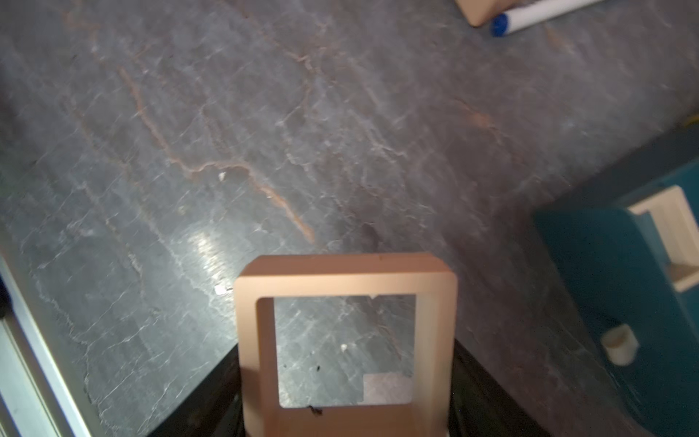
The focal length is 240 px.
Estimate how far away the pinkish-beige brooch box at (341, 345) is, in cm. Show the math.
Real span ≈ 6.6 cm
Edge pixels: (238, 345), (454, 345)
Span in pixels = 454 - 238 = 216 px
Distance from the camera = focal length * real span / span in pixels = 240 * 6.6 / 216 = 7.3 cm
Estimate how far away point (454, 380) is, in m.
0.074
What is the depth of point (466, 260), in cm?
19.9
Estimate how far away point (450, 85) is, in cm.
20.6
